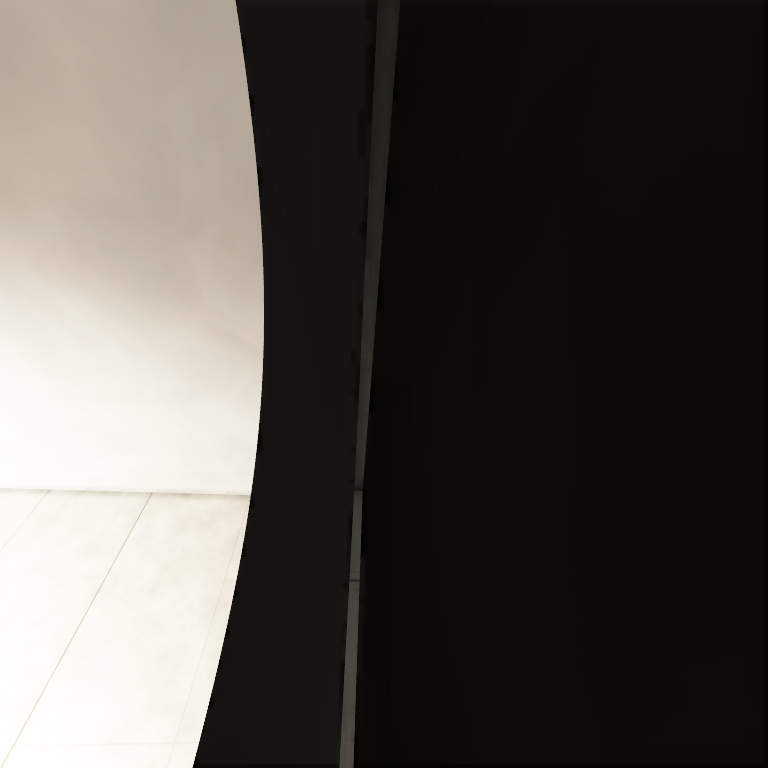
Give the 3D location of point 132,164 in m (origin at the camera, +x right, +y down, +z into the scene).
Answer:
(-0.680, -0.594, 0.932)

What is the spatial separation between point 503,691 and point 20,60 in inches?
54.89

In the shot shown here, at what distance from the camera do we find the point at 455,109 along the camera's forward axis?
19.1cm

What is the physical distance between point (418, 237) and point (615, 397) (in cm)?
28.0

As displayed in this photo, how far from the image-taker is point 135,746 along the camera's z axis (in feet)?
4.061

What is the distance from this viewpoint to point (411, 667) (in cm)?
23.6

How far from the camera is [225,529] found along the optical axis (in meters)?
1.847

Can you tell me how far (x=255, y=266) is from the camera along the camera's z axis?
112.1 centimetres

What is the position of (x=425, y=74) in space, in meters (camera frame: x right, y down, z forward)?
(0.038, -0.283, 0.315)

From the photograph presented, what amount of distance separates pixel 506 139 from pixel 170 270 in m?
1.283

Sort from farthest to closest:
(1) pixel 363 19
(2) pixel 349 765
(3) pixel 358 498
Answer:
(3) pixel 358 498
(2) pixel 349 765
(1) pixel 363 19

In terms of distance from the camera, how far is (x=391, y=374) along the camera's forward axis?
50.8 centimetres

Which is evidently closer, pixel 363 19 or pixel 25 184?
pixel 363 19

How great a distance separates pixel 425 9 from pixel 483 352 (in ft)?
1.358

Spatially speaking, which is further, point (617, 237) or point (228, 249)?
point (228, 249)

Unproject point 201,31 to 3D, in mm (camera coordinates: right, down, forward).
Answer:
(-408, -788, 770)

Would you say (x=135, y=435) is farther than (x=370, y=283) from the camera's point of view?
Yes

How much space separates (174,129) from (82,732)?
80.08 inches

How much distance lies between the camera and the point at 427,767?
0.585 ft

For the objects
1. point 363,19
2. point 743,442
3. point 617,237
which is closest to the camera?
point 743,442

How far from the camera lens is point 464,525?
5.47 inches

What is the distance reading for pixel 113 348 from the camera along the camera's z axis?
132.1cm

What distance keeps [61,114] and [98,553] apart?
183.7 cm
